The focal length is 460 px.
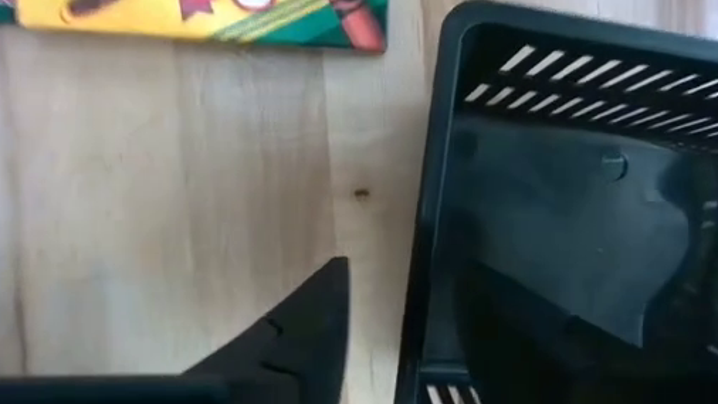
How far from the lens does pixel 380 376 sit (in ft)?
0.50

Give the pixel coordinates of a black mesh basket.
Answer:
(583, 237)

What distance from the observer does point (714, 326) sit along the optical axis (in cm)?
16.2

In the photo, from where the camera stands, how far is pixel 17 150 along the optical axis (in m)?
0.13

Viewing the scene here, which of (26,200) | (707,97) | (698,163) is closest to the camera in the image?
(707,97)

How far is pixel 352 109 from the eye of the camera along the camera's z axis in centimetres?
14.4

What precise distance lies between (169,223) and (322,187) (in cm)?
4.7

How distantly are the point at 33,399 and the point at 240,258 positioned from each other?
0.363 feet

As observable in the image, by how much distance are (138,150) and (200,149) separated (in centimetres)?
1.8

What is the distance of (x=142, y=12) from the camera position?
0.403ft

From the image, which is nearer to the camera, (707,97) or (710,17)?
(707,97)

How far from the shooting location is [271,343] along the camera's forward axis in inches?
2.60

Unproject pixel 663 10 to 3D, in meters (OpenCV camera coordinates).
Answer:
(0.103, -0.065, 0.154)

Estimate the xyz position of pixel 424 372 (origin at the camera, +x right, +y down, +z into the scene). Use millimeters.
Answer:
(22, 56, 152)

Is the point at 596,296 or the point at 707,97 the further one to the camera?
the point at 596,296

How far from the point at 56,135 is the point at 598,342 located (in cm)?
14.6

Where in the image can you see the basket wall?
(416, 278)

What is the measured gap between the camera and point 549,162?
0.491ft

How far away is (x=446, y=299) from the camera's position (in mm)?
150
